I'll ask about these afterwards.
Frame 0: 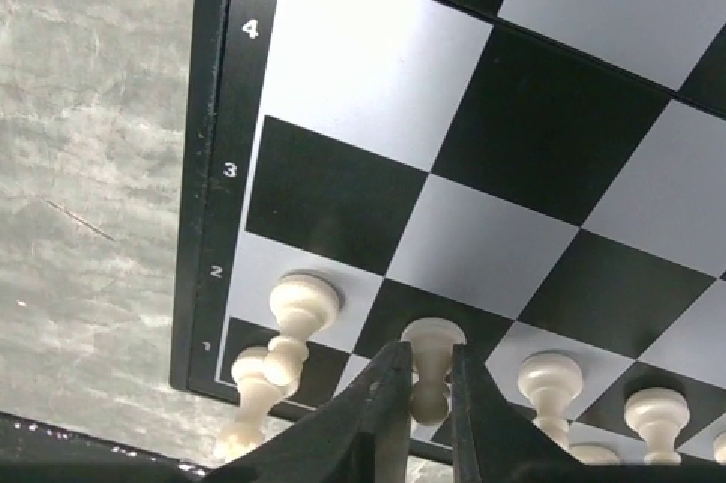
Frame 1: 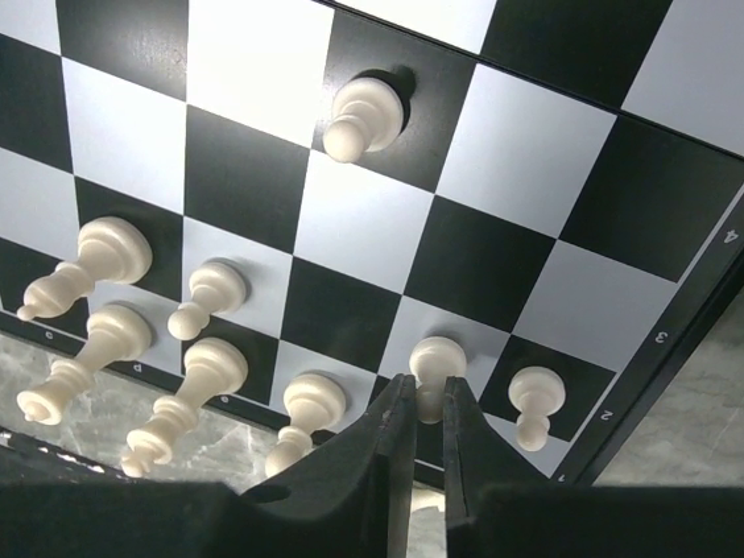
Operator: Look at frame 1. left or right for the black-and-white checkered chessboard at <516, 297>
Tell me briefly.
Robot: Relative to my fingers, the black-and-white checkered chessboard at <516, 297> is on my right.
